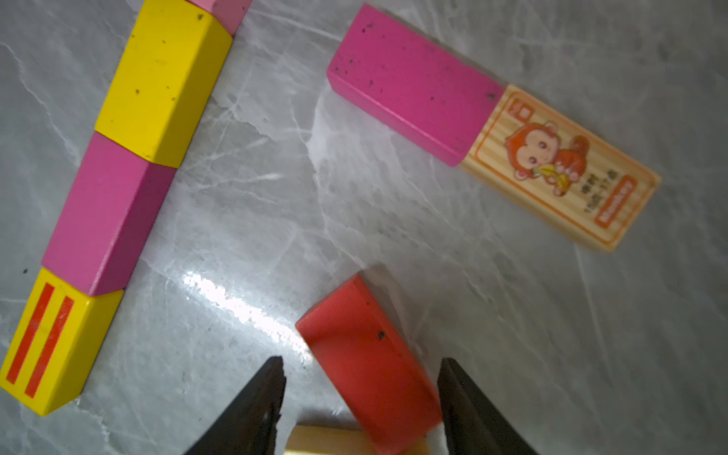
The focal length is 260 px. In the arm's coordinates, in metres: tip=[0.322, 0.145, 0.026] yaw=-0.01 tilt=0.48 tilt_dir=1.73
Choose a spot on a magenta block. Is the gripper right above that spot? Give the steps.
Magenta block: at (410, 83)
Going straight down, the gripper lands at: (363, 372)
Offset right in the picture: about 0.017 m
Offset up in the picture: about 0.100 m
Picture right, in the arm's axes = (cos(yaw), sin(yaw)) = (cos(-0.01), sin(-0.01)) = (1.000, -0.010)
Picture up, in the arm's axes = (-sin(yaw), cos(yaw)) = (0.010, 1.000)
Move = offset right * picture right + offset up * picture up = 0.017 * (1.000, -0.010) + 0.100 * (0.010, 1.000) = (0.018, 0.100) m
Goal = tip + move = (0.322, 0.145) + (0.018, 0.100) = (0.340, 0.245) m
Distance to move = sqrt(0.018^2 + 0.100^2) = 0.102 m
Lined up (within 0.02 m)? 0.102 >= 0.02, so no
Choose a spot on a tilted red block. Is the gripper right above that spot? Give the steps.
Tilted red block: at (366, 346)
Going straight down, the gripper lands at: (363, 372)
Offset right in the picture: about 0.001 m
Offset up in the picture: about 0.009 m
Picture right, in the arm's axes = (cos(yaw), sin(yaw)) = (cos(-0.01), sin(-0.01)) = (1.000, -0.010)
Picture up, in the arm's axes = (-sin(yaw), cos(yaw)) = (0.010, 1.000)
Move = offset right * picture right + offset up * picture up = 0.001 * (1.000, -0.010) + 0.009 * (0.010, 1.000) = (0.001, 0.009) m
Goal = tip + move = (0.322, 0.145) + (0.001, 0.009) = (0.323, 0.154) m
Distance to move = sqrt(0.001^2 + 0.009^2) = 0.009 m
Lined up (within 0.02 m)? 0.009 < 0.02, so yes
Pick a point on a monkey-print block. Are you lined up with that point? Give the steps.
Monkey-print block: at (560, 165)
Going straight down, the gripper lands at: (363, 372)
Offset right in the picture: about 0.069 m
Offset up in the picture: about 0.072 m
Picture right, in the arm's axes = (cos(yaw), sin(yaw)) = (cos(-0.01), sin(-0.01)) = (1.000, -0.010)
Picture up, in the arm's axes = (-sin(yaw), cos(yaw)) = (0.010, 1.000)
Move = offset right * picture right + offset up * picture up = 0.069 * (1.000, -0.010) + 0.072 * (0.010, 1.000) = (0.070, 0.071) m
Goal = tip + move = (0.322, 0.145) + (0.070, 0.071) = (0.392, 0.216) m
Distance to move = sqrt(0.070^2 + 0.071^2) = 0.100 m
Lined up (within 0.02 m)? 0.100 >= 0.02, so no
